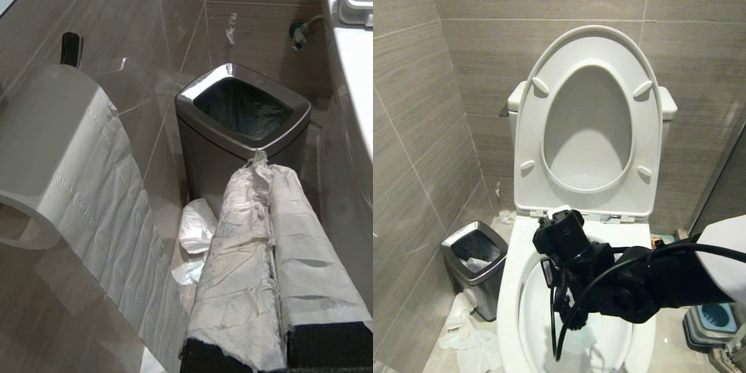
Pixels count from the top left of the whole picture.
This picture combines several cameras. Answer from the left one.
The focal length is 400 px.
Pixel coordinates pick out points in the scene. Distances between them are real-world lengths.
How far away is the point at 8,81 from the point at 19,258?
0.477 ft

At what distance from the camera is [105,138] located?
0.895ft

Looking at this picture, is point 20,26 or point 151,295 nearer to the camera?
point 20,26

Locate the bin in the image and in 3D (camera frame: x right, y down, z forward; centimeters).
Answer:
(206,150), at (3.7, -6.6, 73.1)

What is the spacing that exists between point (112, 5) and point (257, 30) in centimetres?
66.0

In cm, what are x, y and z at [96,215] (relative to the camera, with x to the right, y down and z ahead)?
(-5.8, 1.9, 26.7)

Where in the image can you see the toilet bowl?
[372,173]

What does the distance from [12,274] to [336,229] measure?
647 mm

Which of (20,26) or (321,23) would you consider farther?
(321,23)

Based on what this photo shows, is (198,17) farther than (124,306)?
Yes

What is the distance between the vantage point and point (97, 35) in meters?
0.456

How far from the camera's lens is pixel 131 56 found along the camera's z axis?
0.564 metres

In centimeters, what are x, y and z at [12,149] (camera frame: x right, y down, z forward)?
(-9.2, -2.0, 22.4)

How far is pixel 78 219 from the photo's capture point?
9.63 inches

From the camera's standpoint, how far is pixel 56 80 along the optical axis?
256 mm

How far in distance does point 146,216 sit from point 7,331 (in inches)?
5.85

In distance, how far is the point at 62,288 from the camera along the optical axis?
427 mm

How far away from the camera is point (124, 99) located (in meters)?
0.551

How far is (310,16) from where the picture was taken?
985 millimetres
